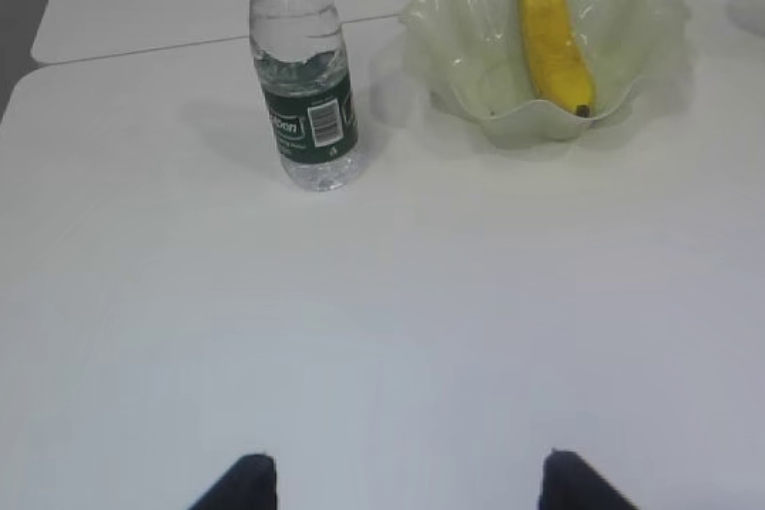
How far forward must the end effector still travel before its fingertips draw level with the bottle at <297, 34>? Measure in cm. 35.8 cm
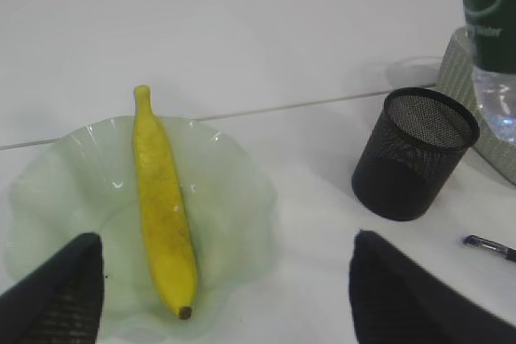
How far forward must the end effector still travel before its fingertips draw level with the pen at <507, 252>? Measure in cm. 26.7 cm
